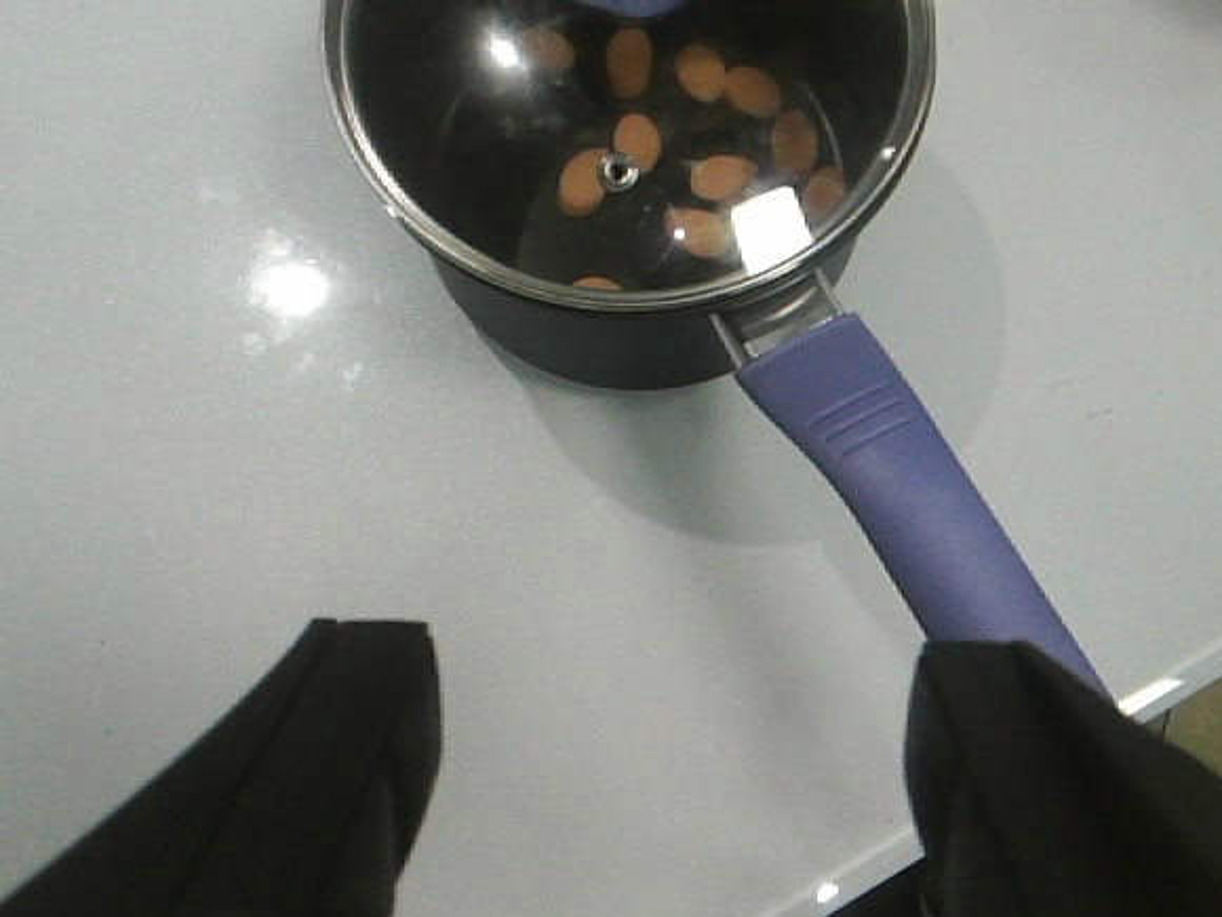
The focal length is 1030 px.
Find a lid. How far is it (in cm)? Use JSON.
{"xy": [582, 148], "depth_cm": 38.0}
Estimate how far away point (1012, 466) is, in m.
0.357
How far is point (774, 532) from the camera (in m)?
0.350
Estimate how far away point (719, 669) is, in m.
0.338
